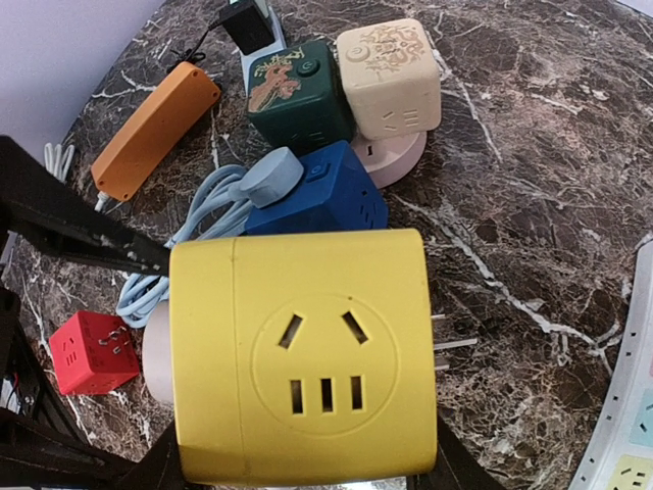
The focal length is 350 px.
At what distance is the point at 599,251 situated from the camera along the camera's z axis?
18.9cm

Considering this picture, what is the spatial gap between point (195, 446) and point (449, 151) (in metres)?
0.247

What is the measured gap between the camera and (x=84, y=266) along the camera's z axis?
0.343m

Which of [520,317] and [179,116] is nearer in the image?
[520,317]

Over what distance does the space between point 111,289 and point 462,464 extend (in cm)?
35.4

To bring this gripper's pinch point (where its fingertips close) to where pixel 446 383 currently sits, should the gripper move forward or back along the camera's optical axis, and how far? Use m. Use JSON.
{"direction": "forward", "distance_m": 0.110}

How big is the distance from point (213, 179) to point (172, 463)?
206 mm

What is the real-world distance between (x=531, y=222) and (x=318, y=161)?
151 mm

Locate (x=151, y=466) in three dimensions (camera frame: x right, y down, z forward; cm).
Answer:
(-3.8, 5.1, 6.3)

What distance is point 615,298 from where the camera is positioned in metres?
0.177

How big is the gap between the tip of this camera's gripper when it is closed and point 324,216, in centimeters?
10.0

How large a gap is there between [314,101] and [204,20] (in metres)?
0.353

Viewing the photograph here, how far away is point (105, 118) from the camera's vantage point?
1.364ft

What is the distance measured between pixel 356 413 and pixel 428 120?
19.2 centimetres

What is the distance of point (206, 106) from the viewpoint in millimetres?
333

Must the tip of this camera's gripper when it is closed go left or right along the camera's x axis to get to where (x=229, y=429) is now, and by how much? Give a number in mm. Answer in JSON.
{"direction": "left", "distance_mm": 19}

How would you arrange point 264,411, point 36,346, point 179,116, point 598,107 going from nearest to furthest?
point 264,411 < point 598,107 < point 179,116 < point 36,346

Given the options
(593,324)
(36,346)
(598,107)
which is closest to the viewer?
(593,324)

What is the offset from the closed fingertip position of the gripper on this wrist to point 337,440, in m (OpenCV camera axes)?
(0.004, -0.011, -0.027)

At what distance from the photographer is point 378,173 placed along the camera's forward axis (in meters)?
0.231

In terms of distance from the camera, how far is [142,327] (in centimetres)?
27.8

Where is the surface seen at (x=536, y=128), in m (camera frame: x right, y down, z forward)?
(0.171, -0.091, 0.225)

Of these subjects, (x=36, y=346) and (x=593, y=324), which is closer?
(x=593, y=324)

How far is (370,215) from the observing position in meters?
0.203

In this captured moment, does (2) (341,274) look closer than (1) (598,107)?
Yes

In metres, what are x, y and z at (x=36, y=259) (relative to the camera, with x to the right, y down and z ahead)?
(-0.404, 0.020, 0.391)

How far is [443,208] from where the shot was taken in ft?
0.770
